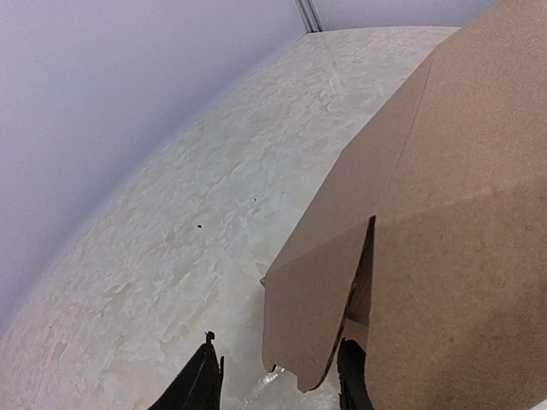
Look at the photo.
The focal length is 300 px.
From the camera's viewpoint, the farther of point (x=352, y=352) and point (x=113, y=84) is point (x=113, y=84).
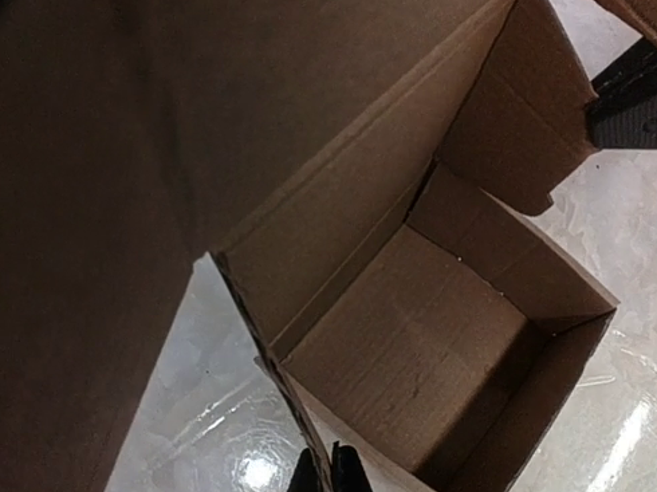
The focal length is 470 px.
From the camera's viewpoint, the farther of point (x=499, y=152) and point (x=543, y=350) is point (x=543, y=350).
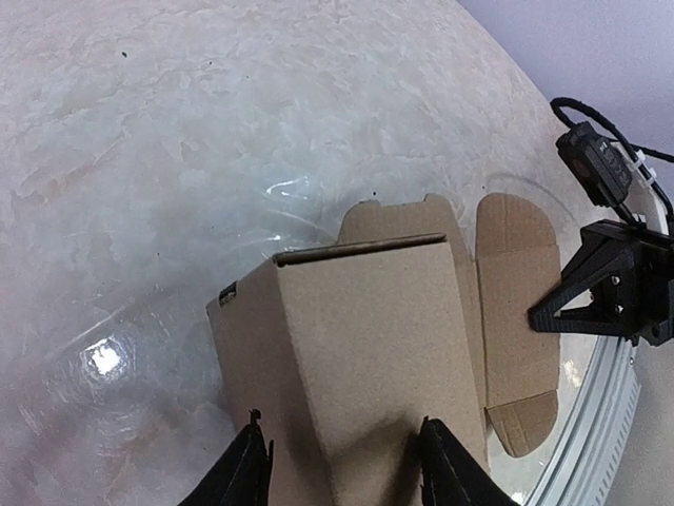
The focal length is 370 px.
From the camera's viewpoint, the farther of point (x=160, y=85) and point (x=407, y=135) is point (x=407, y=135).
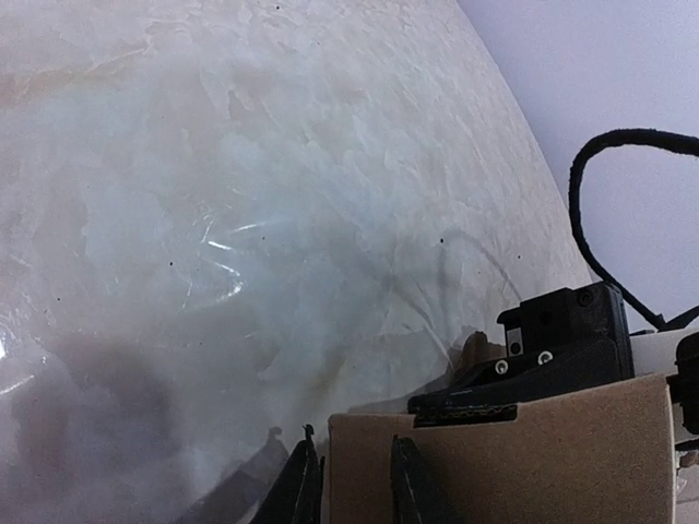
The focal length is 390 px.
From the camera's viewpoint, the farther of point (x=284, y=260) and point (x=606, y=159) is point (x=606, y=159).
